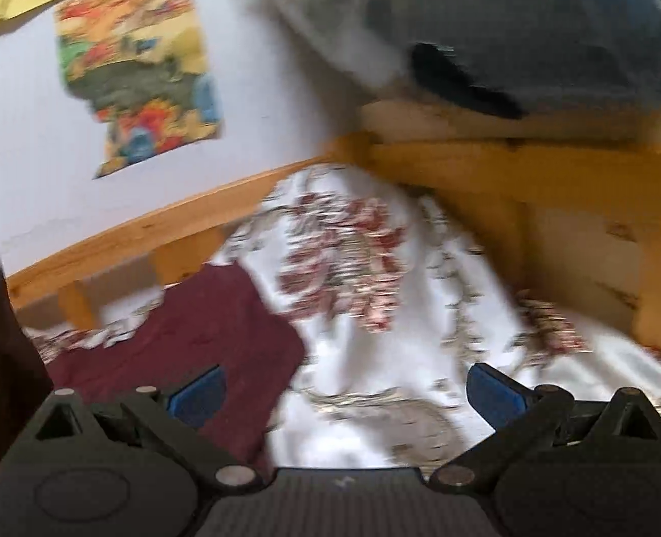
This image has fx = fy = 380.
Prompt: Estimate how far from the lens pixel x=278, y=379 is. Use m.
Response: 0.30 m, roughly.

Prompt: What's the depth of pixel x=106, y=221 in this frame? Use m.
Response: It's about 0.56 m away.

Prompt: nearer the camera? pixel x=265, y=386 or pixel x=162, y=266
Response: That's pixel x=265, y=386.

